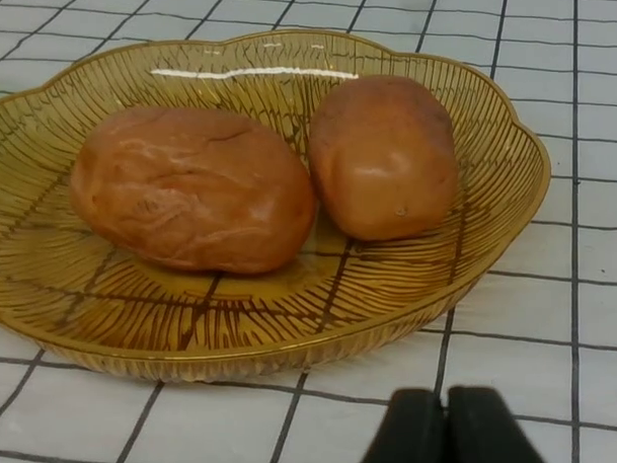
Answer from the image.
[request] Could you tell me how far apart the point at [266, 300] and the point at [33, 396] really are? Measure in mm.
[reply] about 89mm
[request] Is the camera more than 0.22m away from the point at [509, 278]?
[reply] yes
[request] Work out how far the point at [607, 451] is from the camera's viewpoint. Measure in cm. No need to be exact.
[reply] about 30cm
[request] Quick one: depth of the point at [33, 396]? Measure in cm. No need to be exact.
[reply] about 33cm
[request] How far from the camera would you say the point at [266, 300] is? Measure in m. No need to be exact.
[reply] about 0.37m
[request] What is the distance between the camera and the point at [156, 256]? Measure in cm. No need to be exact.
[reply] about 36cm
